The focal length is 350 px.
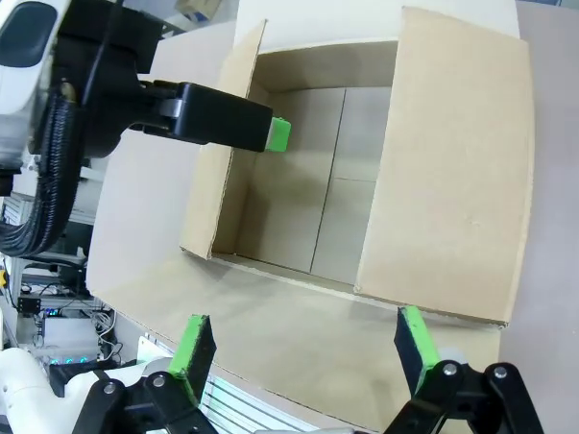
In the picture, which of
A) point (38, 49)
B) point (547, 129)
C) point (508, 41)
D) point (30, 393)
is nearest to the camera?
point (38, 49)

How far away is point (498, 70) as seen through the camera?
22.7cm

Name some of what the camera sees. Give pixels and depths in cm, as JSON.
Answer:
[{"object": "box", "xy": [450, 164], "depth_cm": 23.0}]

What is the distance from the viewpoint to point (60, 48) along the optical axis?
120 millimetres

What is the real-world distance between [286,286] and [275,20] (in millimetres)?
307

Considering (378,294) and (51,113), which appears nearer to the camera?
(51,113)

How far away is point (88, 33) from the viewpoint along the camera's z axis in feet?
0.416

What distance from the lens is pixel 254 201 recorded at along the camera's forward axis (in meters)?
0.476

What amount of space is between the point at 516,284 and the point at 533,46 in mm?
302

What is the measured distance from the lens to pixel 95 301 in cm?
199.0

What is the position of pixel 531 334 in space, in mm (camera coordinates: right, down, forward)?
(248, 119, 279)

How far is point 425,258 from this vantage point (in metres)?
0.228

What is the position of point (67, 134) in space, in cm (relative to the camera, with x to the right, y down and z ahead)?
(-9.5, -3.6, 12.5)

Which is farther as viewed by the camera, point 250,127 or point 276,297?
point 276,297

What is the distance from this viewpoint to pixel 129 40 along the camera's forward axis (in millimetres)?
152

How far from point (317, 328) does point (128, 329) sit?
87.45 inches

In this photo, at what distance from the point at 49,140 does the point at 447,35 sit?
0.283 meters

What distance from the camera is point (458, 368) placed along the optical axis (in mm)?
93
